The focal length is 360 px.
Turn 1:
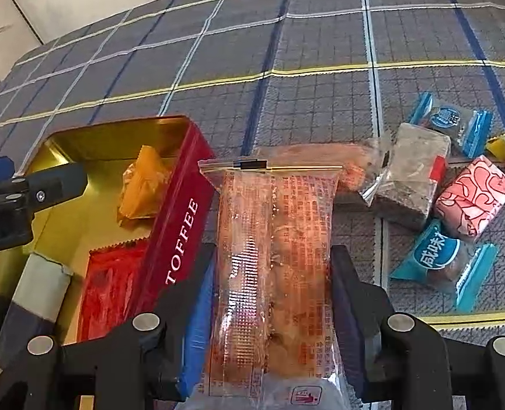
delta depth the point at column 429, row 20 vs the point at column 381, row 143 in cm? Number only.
8.8

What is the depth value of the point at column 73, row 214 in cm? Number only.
31.0

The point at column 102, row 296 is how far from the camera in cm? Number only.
22.9

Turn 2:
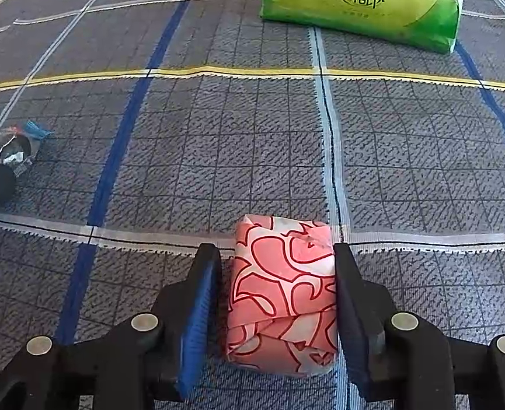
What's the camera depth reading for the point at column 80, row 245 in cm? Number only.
14.2

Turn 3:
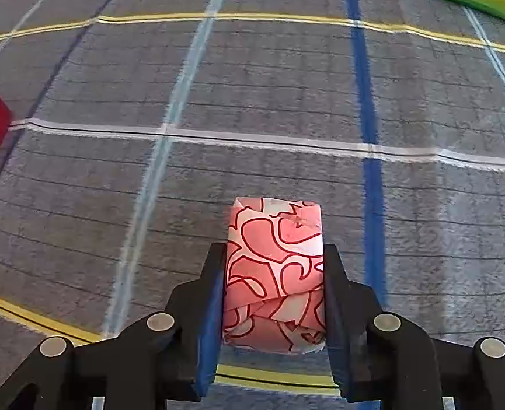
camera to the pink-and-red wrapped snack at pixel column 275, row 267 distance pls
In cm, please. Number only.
10.2

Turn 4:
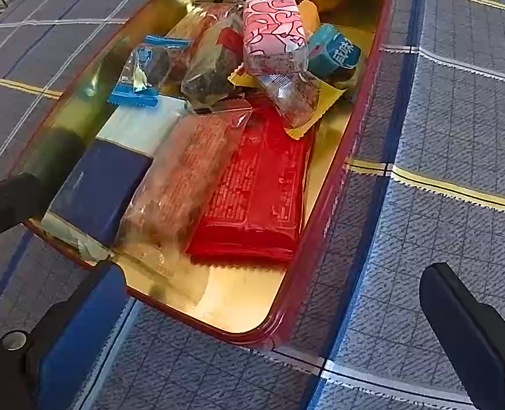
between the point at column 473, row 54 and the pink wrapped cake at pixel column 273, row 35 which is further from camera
point at column 473, row 54

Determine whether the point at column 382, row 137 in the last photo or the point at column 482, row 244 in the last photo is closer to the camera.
point at column 482, row 244 in the last photo

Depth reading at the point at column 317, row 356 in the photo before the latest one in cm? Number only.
12.8

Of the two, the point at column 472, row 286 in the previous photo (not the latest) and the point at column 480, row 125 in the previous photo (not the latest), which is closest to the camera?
point at column 472, row 286 in the previous photo (not the latest)

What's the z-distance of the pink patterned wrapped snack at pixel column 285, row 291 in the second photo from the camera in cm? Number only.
10.1

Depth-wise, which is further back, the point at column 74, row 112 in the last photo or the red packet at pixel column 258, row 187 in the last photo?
point at column 74, row 112 in the last photo

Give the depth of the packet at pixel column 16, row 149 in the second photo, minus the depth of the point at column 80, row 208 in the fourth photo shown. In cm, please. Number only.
-4.9

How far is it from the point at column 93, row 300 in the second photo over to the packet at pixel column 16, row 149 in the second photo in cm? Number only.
8.8

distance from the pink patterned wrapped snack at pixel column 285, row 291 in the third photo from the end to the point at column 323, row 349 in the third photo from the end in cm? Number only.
2.0

